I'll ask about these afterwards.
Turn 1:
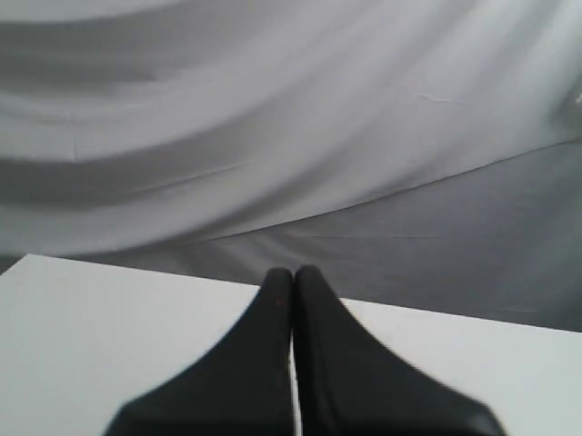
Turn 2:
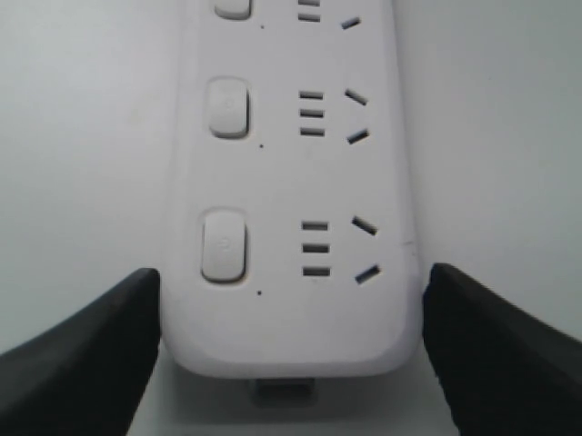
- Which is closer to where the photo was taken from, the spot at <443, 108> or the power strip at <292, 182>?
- the power strip at <292, 182>
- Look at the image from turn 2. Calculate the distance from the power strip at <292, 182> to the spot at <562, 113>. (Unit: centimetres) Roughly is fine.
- 13 centimeters
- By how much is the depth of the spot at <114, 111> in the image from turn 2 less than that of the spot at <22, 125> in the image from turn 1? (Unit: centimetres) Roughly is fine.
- 97 centimeters
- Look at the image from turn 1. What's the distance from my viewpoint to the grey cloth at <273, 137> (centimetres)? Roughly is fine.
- 113 centimeters
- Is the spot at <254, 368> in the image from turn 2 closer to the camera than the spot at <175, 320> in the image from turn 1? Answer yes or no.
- yes
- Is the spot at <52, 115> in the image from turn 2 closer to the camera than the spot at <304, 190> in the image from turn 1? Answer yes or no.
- yes
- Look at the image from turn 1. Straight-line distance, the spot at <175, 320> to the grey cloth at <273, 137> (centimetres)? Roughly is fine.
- 58 centimeters
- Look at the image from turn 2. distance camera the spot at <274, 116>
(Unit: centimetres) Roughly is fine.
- 13 centimeters
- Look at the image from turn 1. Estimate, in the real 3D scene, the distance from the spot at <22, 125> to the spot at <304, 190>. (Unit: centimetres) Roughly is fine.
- 73 centimeters
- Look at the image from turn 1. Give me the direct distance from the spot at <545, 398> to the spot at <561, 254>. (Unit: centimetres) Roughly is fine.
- 80 centimeters
